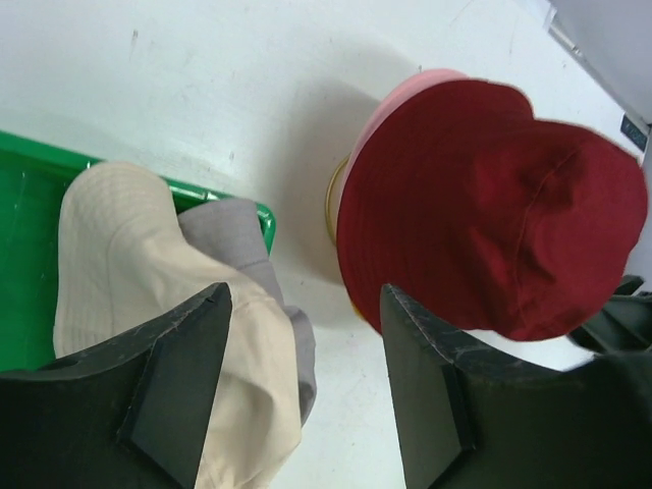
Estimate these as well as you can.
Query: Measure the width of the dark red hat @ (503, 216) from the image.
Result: 20.3 centimetres
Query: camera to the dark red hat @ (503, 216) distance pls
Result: 23.8 centimetres
